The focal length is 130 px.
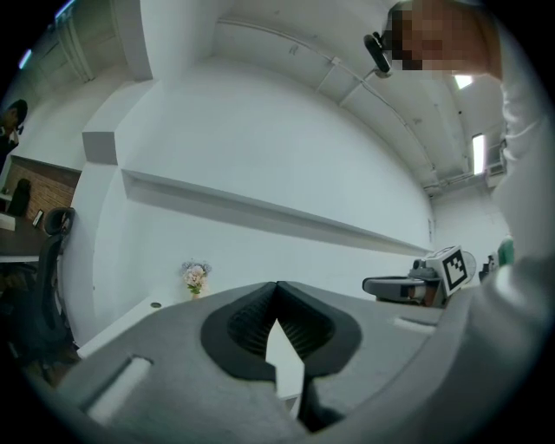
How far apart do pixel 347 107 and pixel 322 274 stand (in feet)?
7.123

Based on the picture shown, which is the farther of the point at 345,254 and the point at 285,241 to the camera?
the point at 345,254

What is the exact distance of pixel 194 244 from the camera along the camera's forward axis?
2.439ft

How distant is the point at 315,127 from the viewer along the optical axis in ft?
3.500

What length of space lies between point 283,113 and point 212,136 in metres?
0.658

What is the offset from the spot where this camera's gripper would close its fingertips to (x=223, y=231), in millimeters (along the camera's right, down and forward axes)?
(-367, 21, 708)

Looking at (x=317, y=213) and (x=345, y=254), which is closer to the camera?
(x=317, y=213)

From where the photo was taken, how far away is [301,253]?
98.1 cm

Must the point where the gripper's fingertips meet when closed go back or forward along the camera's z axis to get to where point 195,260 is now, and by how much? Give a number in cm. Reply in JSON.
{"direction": "forward", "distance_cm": 57.4}

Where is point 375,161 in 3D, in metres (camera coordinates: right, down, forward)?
(1.257, -0.766, 1.388)

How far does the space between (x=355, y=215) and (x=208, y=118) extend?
4.543 feet

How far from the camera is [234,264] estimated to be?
809mm

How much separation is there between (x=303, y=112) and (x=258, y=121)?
20.93 inches

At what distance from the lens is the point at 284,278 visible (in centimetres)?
90.5

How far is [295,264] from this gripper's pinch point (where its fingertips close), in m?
0.893

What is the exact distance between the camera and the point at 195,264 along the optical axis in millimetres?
659

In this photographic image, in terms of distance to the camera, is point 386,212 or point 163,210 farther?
point 386,212

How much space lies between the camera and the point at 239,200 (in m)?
0.837

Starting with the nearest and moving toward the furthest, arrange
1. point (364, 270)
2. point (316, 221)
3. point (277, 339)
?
point (277, 339), point (316, 221), point (364, 270)

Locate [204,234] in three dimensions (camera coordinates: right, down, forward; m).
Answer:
(-0.474, 0.090, 0.773)

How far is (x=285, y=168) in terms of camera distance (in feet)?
2.846

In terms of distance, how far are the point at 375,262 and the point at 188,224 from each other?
186.7cm

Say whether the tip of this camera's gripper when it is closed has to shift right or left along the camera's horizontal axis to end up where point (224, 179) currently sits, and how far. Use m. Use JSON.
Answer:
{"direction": "left", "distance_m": 0.321}

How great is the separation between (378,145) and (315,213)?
1819mm

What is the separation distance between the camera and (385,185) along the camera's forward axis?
4.547ft

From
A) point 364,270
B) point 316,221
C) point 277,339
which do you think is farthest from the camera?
point 364,270

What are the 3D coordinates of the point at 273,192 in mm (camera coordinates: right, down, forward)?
(-28, -179, 804)
